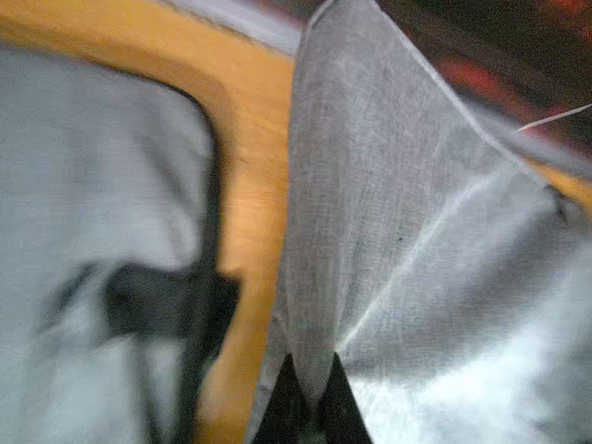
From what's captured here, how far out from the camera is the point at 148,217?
143mm

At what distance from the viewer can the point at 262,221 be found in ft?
0.61

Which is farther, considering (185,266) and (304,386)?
(185,266)

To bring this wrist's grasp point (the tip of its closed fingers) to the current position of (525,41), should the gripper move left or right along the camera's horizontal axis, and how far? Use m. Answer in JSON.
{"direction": "right", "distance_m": 0.169}

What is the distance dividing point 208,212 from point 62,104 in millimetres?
93

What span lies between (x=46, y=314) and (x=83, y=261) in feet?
0.09

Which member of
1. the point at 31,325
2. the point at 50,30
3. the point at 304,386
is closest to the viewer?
the point at 304,386

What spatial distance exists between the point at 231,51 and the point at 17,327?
0.20m

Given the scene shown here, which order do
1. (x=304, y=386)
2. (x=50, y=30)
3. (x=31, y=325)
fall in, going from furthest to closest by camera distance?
(x=50, y=30)
(x=31, y=325)
(x=304, y=386)

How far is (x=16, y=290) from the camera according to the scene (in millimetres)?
124

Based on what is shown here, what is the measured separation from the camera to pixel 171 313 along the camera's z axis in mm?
144

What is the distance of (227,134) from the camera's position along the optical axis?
18.6 centimetres

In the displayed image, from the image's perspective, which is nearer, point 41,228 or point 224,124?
point 41,228

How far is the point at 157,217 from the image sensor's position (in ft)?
0.47

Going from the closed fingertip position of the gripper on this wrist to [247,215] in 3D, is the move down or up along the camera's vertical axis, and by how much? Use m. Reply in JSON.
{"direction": "up", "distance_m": 0.054}

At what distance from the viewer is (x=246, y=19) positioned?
0.643ft

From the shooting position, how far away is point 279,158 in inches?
7.57

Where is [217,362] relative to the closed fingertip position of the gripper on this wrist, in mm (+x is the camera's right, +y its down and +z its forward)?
(-57, 43, 82)

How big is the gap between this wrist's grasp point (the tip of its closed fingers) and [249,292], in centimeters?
9.5

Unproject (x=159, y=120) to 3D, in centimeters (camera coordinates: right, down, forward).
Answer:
(-8.2, -5.7, 14.9)

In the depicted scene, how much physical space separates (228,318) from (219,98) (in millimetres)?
152

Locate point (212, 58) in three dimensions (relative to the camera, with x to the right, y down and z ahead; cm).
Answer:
(-6.4, -11.7, 19.0)

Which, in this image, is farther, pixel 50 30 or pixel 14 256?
pixel 50 30

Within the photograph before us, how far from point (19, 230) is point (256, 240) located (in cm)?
12.5

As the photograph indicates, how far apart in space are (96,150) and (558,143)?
0.39 meters

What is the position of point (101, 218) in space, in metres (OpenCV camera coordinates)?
(-0.106, -0.002, 0.137)

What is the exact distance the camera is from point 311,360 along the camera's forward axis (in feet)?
0.26
